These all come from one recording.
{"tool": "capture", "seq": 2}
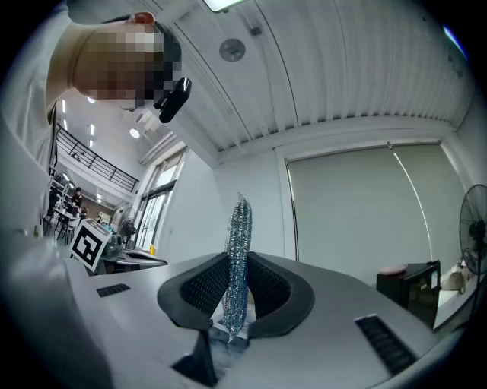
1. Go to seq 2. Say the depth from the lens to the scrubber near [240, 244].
0.10 metres
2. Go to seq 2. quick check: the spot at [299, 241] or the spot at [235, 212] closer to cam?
The spot at [235, 212]
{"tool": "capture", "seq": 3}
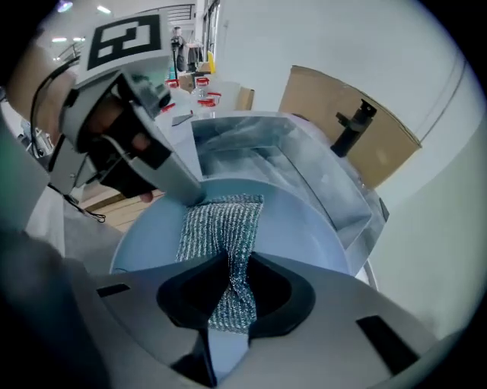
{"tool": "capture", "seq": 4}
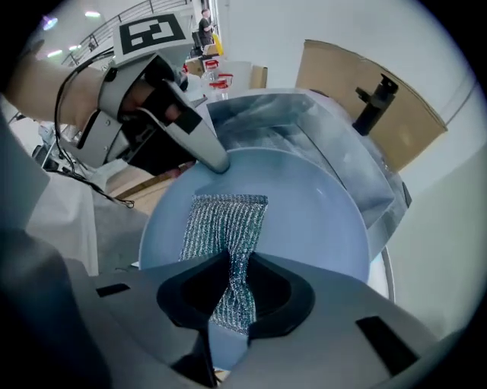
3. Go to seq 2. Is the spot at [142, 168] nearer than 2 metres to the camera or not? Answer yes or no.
No
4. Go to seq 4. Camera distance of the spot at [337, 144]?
0.27 metres
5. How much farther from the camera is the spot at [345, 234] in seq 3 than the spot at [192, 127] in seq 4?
0.13 metres
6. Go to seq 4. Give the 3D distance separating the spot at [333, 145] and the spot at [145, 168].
0.45 metres
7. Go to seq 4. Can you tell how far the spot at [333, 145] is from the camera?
0.28 metres
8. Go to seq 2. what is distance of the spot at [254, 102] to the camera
1.22 metres
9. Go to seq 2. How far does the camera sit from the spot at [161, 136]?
3.93 metres
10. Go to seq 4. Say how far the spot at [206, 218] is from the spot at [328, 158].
0.41 metres
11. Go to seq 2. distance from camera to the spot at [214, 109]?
1.30 metres
